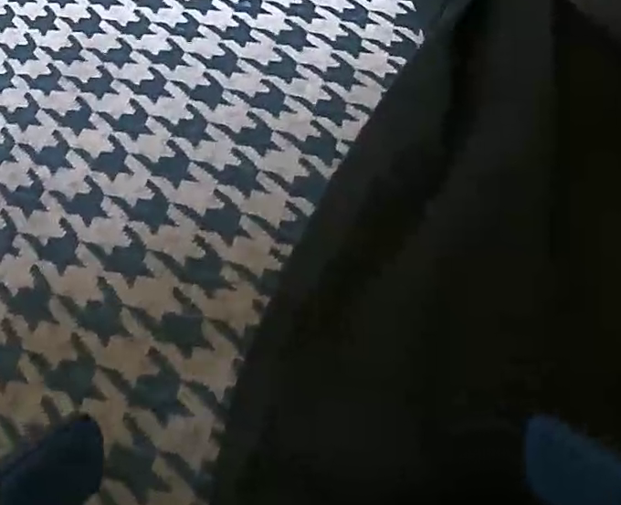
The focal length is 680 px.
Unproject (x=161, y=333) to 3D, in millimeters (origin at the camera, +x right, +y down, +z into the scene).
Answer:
(-42, 23, 188)

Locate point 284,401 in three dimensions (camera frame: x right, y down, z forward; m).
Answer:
(-0.006, 0.035, 0.160)

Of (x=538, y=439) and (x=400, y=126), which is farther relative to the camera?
(x=400, y=126)

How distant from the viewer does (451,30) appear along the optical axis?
24.6 cm

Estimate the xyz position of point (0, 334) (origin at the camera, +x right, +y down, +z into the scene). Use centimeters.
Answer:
(-9.1, 2.4, 18.5)

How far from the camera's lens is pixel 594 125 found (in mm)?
224

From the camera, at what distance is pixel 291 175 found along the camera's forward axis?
0.764ft

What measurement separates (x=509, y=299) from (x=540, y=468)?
0.216ft

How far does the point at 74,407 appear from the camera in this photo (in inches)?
6.72

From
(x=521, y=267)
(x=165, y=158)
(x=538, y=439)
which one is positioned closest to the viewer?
(x=538, y=439)

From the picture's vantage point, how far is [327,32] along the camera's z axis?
0.287m

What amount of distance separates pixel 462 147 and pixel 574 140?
43 mm

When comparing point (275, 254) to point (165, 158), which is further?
point (165, 158)

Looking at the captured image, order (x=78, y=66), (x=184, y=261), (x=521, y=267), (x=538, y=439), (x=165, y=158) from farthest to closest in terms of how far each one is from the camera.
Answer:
(x=78, y=66) → (x=165, y=158) → (x=184, y=261) → (x=521, y=267) → (x=538, y=439)

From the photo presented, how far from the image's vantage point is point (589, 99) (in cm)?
23.2

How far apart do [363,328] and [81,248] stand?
96 millimetres

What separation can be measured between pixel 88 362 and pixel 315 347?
65 mm

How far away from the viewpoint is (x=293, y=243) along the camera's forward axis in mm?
213

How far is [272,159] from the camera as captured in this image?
23.8 cm

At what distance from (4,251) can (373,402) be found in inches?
5.10

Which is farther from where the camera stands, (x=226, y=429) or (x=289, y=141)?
(x=289, y=141)

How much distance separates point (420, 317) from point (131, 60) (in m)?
0.176

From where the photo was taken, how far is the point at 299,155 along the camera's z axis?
0.240 m
